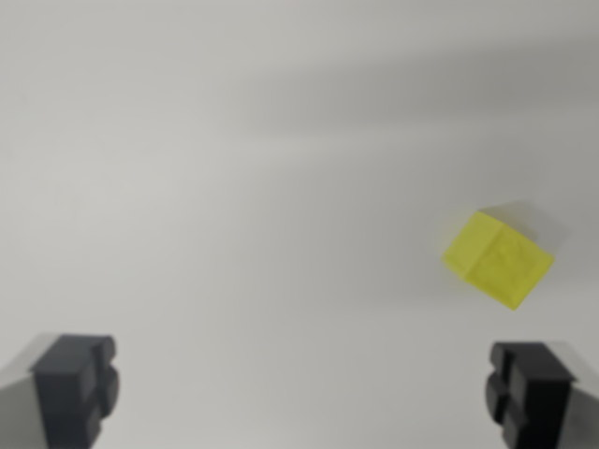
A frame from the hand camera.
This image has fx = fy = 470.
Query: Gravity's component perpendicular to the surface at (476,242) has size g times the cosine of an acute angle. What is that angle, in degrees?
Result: 89
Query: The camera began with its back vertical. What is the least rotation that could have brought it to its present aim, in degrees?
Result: 76
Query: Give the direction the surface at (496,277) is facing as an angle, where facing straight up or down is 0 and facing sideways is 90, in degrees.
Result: 1
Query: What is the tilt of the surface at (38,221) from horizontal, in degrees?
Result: 0
